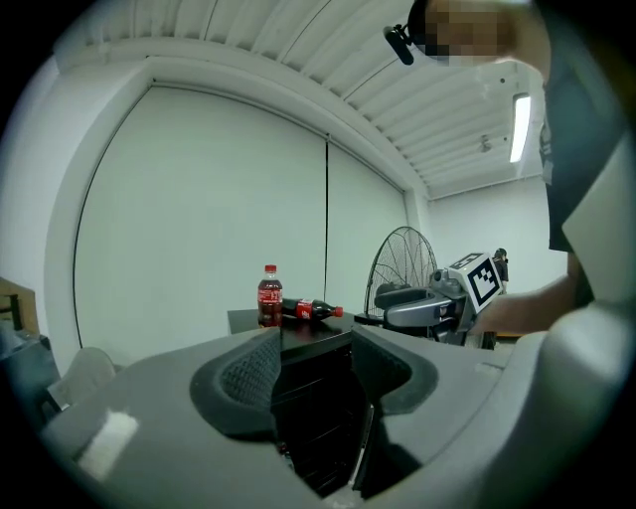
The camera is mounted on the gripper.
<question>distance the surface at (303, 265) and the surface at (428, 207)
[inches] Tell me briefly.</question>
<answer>Measured in 3D, the distance from the surface at (303, 265) to the surface at (428, 207) is 122.4 inches.</answer>
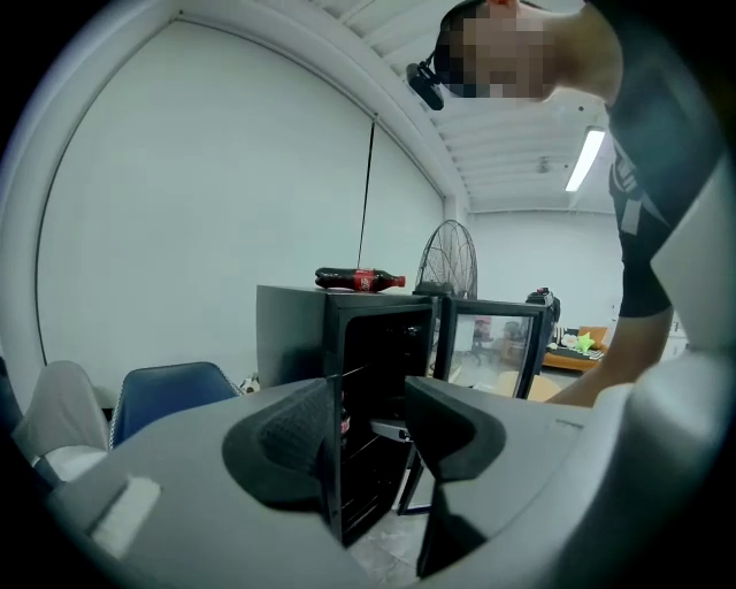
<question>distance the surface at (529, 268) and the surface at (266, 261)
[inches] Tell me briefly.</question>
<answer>Measured in 3D, the distance from the surface at (529, 268) to the surface at (266, 261) is 146.9 inches.</answer>
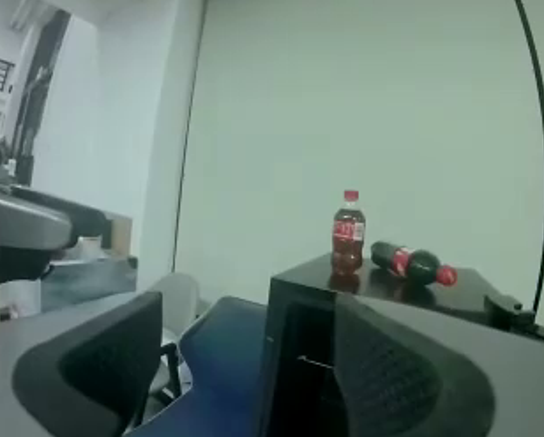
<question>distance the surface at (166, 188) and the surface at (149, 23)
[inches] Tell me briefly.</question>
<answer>Measured in 3D, the distance from the surface at (166, 188) to the surface at (149, 23) is 44.7 inches.</answer>
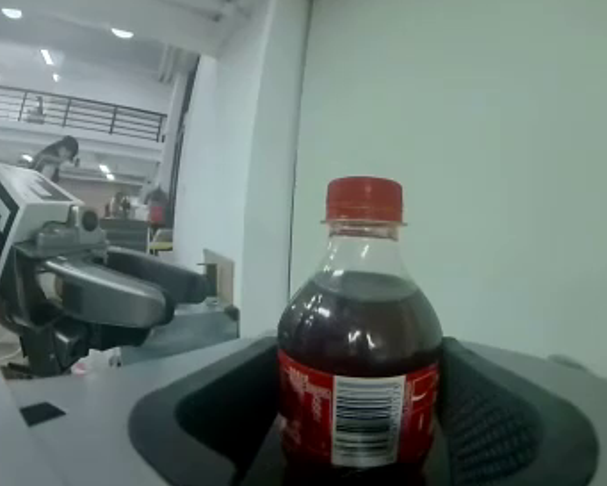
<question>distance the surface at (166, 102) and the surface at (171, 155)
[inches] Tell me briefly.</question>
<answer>Measured in 3D, the distance from the surface at (166, 102) to the surface at (171, 155) is 58.2 inches.</answer>
